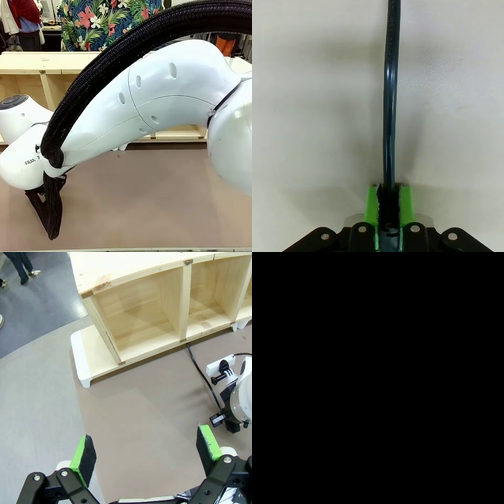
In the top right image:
**Question:** Let me know the depth of pixel 380,184.
**Answer:** Maybe 15.3 cm.

**Question:** depth of pixel 503,115
**Answer:** The depth is 13.8 cm.

**Question:** How far is pixel 395,64 located from pixel 503,115?
**Answer:** About 7.5 cm apart.

**Question:** What is the true 3D distance from pixel 380,184 to pixel 335,182?
**Answer:** I'd say 3.0 cm.

**Question:** closer one? pixel 335,182 / pixel 320,5
**Answer:** Pixel 320,5 is nearer.

